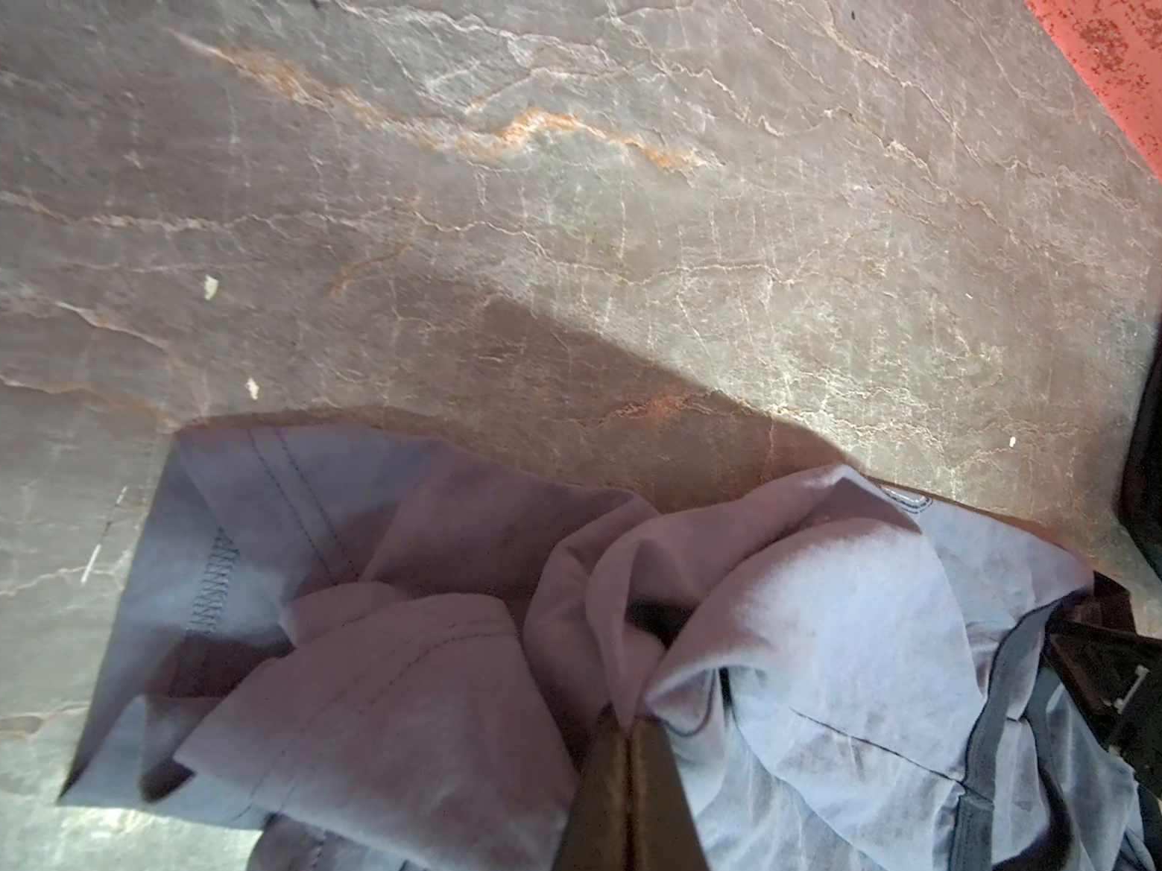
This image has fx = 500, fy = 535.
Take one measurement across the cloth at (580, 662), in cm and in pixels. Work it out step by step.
Actual span ≈ 42.2 cm
Opposite edges: (106, 656), (1037, 669)
Apparent span = sqrt((1037 - 106)^2 + (669 - 656)^2) = 931 px
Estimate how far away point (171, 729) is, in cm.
12.8
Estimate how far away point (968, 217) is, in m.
0.320
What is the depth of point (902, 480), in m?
0.287
